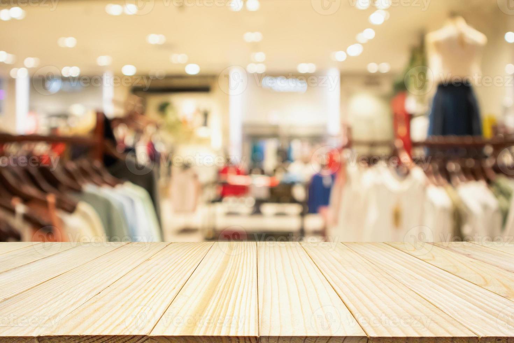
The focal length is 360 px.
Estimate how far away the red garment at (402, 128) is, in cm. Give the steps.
Edge pixels: (403, 91), (409, 156)
Real span ≈ 35.1 cm
Span in the image = √((409 − 403)² + (156 − 91)²) = 65 px
Distance from the camera = focal length × real span / span in the image = 360 × 35.1 / 65 = 194.4 cm
